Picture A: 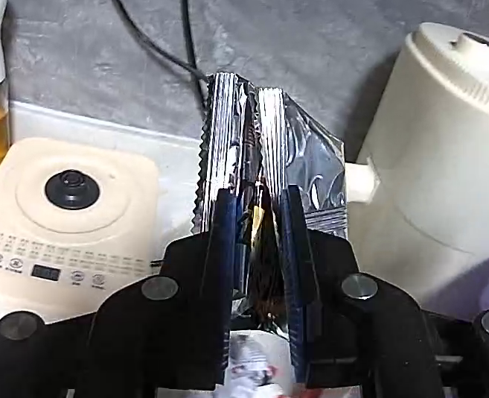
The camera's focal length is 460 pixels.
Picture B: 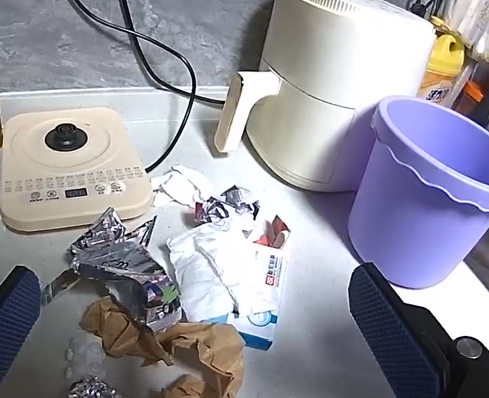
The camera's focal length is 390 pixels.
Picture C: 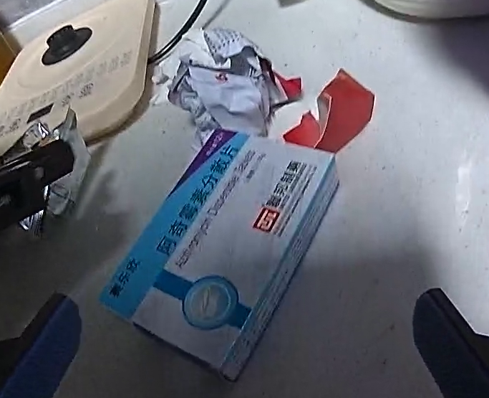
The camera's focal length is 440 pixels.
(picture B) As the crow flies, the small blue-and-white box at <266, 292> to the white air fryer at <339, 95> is 9.4 in.
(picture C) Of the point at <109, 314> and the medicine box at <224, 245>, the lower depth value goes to the medicine box at <224, 245>.
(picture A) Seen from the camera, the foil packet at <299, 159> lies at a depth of 5.4 in.
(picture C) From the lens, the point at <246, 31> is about 13.3 in away.
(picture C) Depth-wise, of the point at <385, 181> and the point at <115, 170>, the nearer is the point at <385, 181>.
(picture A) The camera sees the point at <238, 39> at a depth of 17.5 in.
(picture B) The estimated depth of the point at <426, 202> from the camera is 13.7 in.
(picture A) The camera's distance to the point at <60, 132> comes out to 19.4 in.
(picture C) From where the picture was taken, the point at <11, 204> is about 6.1 in away.
